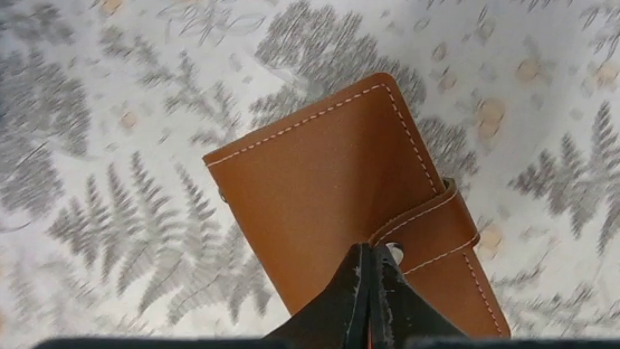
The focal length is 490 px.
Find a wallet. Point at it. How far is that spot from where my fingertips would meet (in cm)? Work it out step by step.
Where the fingertips would meet: at (370, 254), depth: about 14.9 cm
Wallet: at (331, 184), depth: about 15.6 cm
Ahead = object depth - fingertip depth = 15.6 - 14.9 = 0.7 cm
Right of the fingertips: about -1.3 cm
Down from the fingertips: about -2.2 cm
Total distance = sqrt(ahead^2 + right^2 + down^2) = sqrt(0.7^2 + (-1.3)^2 + (-2.2)^2) = 2.6 cm
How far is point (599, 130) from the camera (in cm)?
21.5
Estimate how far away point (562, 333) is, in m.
0.234
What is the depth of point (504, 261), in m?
0.236
